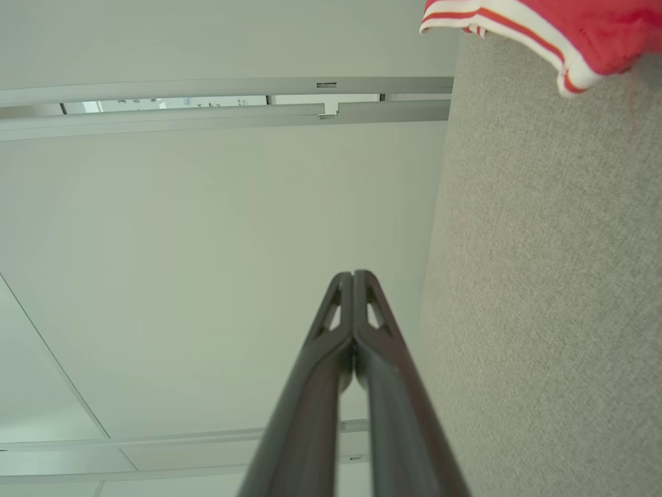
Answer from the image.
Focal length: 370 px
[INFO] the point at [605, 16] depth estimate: 0.112 meters.
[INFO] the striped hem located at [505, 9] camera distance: 0.157 meters.
